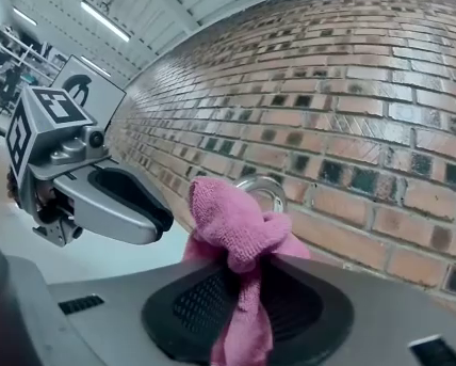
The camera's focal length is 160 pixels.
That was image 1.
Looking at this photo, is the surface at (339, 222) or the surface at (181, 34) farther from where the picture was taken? the surface at (181, 34)
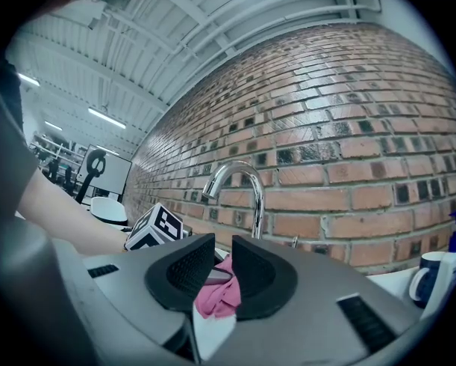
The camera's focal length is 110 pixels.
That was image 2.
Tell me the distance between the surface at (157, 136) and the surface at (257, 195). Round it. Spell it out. one hundred seventy-three centimetres
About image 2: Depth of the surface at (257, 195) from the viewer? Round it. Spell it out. twenty-three centimetres
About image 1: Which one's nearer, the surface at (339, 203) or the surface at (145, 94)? the surface at (339, 203)
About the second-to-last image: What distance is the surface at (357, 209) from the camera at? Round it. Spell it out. twenty-four centimetres
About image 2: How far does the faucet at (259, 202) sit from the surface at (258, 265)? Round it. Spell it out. sixteen centimetres
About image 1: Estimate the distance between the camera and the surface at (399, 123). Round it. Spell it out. twenty-one centimetres
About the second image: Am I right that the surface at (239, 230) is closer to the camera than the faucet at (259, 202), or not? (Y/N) N
